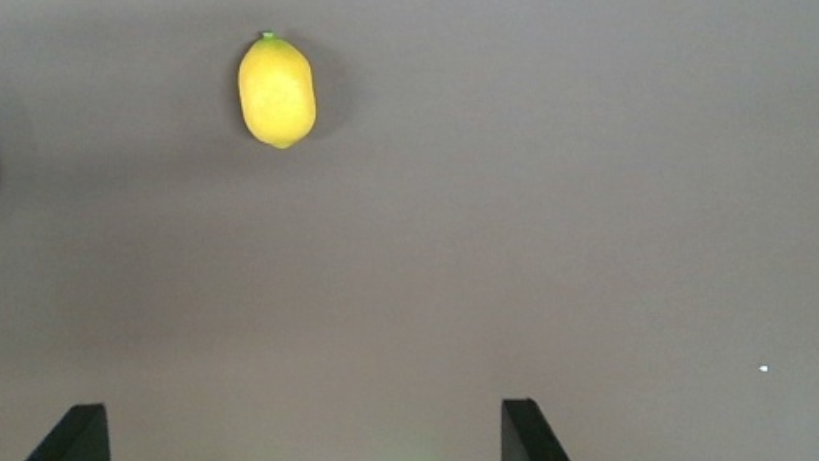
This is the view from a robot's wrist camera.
How far must I translate sideways so my jaws align with the lemon (millimeters)? Leave out the unit. Use signs: + is right. -> -43
Robot self-check: advance 600 mm in gripper direction; still short of the lemon? -> no
Is moving up or moving down in the wrist cam view what aims the gripper at the lemon? -> up
